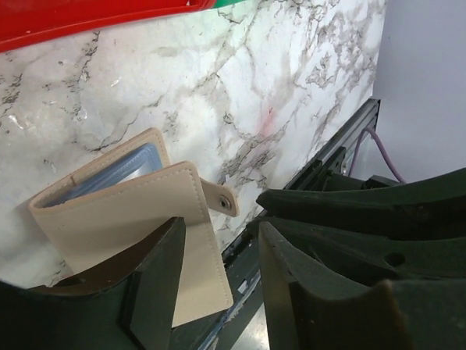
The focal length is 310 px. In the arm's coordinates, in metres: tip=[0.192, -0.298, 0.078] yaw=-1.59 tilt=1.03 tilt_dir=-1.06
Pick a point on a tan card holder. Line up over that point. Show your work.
Tan card holder: at (94, 226)
Spot straight below the gripper: (203, 224)
Gap right in the picture ≈ -0.038 m
Gap up in the picture ≈ 0.006 m
Picture right, in the arm's axes = (cos(yaw), sin(yaw)) = (cos(-1.59), sin(-1.59)) = (-0.019, -1.000)
Picture up, in the arm's axes = (-sin(yaw), cos(yaw)) = (1.000, -0.019)
Move = gap right · picture right + gap up · picture up = -0.038 · (-0.019, -1.000) + 0.006 · (1.000, -0.019) = (0.007, 0.038) m
Target = tip + move = (0.192, -0.298) + (0.007, 0.038) = (0.199, -0.260) m
Length of the move = √(0.007² + 0.038²) = 0.039 m
Lined up already (within 0.02 m)? 0.039 ≥ 0.02, so no
